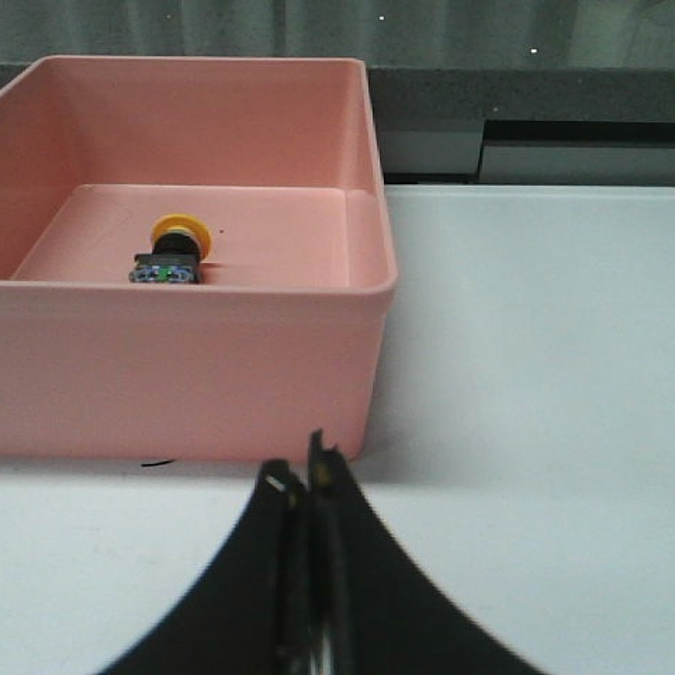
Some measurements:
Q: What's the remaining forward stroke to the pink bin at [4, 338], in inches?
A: Roughly 6.2 inches.
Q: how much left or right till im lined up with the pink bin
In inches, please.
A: Left: 4.6 inches.
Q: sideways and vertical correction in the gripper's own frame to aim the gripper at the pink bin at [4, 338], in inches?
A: Left: 4.6 inches, down: 1.3 inches.
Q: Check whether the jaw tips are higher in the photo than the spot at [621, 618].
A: Yes.
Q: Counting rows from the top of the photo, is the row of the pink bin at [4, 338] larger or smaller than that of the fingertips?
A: Smaller.
